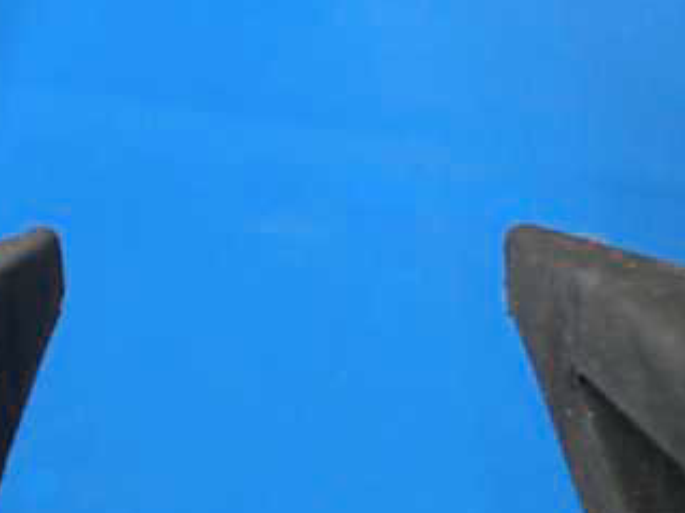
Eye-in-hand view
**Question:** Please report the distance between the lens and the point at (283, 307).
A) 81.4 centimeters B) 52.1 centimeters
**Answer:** B)

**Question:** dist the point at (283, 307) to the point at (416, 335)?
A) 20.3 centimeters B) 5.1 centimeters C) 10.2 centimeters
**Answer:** B)

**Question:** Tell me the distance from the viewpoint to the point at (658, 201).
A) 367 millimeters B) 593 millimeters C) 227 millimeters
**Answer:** B)

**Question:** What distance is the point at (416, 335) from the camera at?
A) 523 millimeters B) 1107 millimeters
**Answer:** A)

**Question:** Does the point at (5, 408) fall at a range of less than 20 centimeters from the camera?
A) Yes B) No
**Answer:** A)

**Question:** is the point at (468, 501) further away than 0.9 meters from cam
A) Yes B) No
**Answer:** B)

